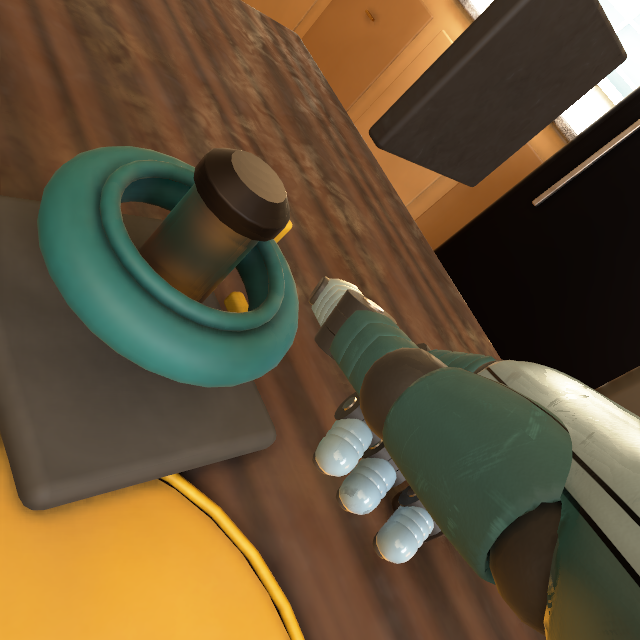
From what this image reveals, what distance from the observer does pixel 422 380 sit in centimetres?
9.6

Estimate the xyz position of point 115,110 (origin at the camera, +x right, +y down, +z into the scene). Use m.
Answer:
(-0.152, -0.155, 0.416)

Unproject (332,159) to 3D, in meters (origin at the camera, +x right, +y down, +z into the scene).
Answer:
(0.015, -0.187, 0.656)

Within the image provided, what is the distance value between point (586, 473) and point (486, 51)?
1.03m

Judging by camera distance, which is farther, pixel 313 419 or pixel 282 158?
pixel 282 158

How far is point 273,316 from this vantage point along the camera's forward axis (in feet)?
0.86

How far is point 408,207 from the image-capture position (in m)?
2.32

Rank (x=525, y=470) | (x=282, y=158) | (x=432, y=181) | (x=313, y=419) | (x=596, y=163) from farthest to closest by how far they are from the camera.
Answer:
(x=432, y=181)
(x=596, y=163)
(x=282, y=158)
(x=313, y=419)
(x=525, y=470)

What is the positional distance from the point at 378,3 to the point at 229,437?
2.55 m

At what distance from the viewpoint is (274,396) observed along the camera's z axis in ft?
1.18

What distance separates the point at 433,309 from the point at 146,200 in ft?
1.30

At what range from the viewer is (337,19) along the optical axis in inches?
99.41

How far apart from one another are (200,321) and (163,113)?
0.30 m

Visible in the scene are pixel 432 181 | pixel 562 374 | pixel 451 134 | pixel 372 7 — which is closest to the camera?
pixel 562 374

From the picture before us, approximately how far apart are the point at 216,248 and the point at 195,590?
0.486 ft

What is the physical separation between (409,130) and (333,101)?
1.030ft

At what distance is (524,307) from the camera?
73.51 inches

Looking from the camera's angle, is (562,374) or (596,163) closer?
(562,374)

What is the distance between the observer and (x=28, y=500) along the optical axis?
214mm

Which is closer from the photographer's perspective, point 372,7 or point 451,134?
point 451,134

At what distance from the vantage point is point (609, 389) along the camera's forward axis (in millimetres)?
289

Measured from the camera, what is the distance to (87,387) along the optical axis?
0.25 metres

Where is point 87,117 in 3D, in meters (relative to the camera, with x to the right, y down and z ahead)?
(-0.161, -0.140, 0.389)
